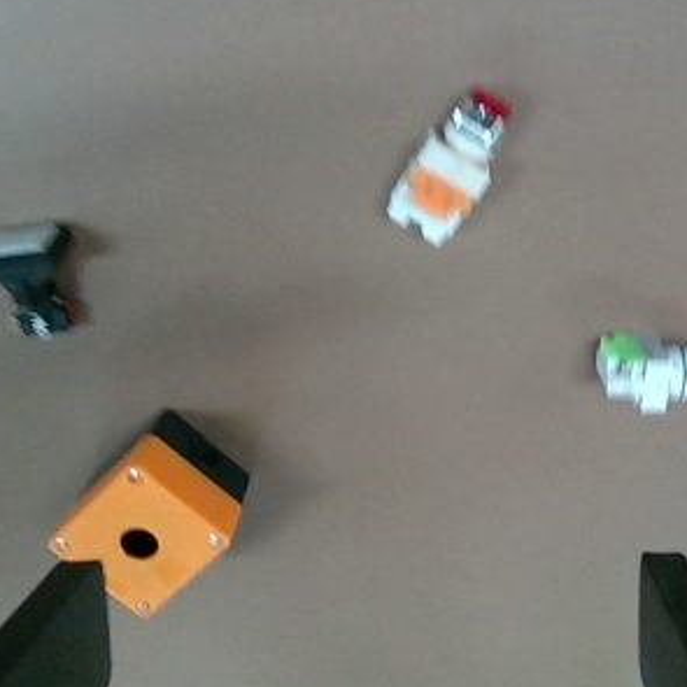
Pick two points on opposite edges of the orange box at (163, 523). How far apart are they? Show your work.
Physical size ≈ 7.6 cm
Edges: (108, 475), (210, 563)
Size in pixels = √((210 - 108)² + (563 - 475)²) = 135 px
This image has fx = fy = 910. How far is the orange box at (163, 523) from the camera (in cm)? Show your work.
Depth = focal length × physical size / size in pixels = 910 × 7.6 / 135 = 51.2 cm
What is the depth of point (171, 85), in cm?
48.3
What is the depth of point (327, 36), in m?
0.475
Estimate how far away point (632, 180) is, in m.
0.500
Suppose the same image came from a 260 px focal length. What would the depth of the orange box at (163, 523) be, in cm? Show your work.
Depth = focal length × physical size / size in pixels = 260 × 7.6 / 135 = 14.6 cm
